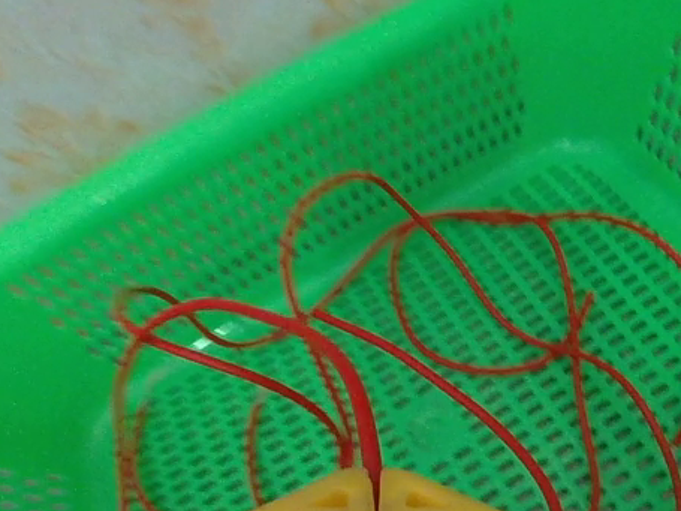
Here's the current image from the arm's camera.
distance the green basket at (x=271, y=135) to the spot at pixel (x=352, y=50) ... 1.9 inches
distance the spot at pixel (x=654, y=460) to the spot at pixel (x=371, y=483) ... 7.2 inches
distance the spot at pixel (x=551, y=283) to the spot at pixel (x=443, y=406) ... 3.0 inches
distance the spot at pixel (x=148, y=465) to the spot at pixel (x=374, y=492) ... 8.8 inches
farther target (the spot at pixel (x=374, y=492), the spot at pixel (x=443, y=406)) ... The spot at pixel (x=443, y=406)
